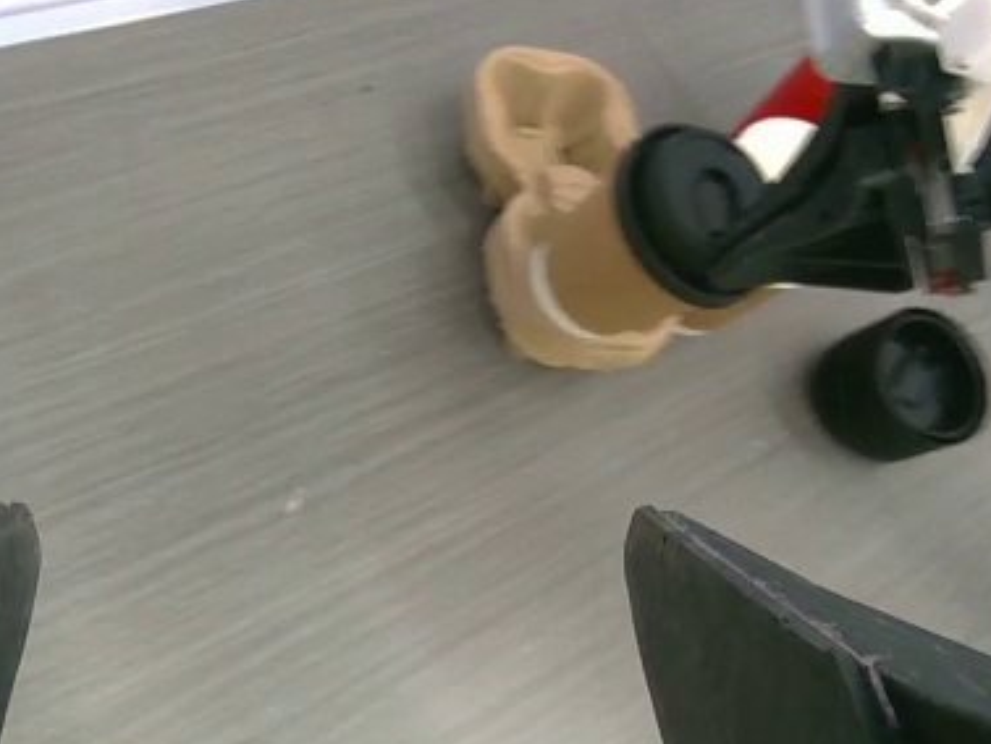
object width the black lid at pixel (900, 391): 0.10 m
